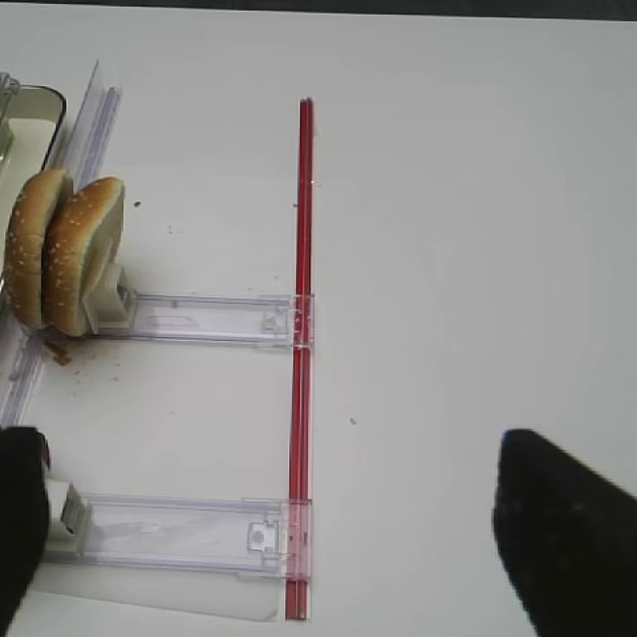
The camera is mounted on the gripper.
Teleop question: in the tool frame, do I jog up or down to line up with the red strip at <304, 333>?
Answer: down
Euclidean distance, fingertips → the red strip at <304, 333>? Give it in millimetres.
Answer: roughly 285 mm
